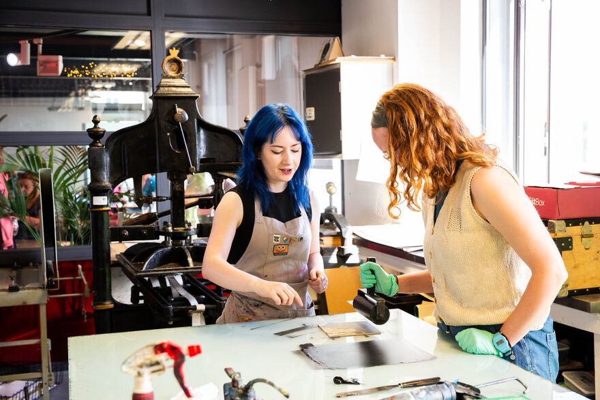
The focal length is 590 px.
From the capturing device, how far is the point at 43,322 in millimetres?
3148

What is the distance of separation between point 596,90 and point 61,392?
350 cm

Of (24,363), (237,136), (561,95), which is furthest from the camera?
(24,363)

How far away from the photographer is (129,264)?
2174mm

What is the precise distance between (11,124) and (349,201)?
2.49m

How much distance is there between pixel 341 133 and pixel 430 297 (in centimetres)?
136

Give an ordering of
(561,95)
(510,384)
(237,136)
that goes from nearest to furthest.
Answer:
(510,384) < (237,136) < (561,95)

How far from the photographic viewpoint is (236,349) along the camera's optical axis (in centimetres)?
150

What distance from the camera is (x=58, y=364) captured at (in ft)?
13.5

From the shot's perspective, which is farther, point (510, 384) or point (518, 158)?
point (518, 158)

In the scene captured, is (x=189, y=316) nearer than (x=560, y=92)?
Yes

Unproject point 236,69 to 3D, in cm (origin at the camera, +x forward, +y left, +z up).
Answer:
(453, 49, 100)

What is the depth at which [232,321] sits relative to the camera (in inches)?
75.0

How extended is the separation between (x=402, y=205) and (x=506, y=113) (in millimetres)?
850

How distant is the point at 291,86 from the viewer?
4.66m

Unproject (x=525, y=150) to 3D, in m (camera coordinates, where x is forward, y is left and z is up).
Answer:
(3.33, -1.28, 0.28)

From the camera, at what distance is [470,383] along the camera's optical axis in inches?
49.3

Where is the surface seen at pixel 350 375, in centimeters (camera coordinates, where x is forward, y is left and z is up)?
(130, -11, -39)

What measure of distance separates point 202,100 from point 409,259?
2254 mm

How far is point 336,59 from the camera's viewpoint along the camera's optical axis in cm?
378

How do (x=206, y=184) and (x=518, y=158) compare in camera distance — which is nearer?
(x=518, y=158)

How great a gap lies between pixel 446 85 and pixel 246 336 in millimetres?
2443

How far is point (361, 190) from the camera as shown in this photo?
4.38 m
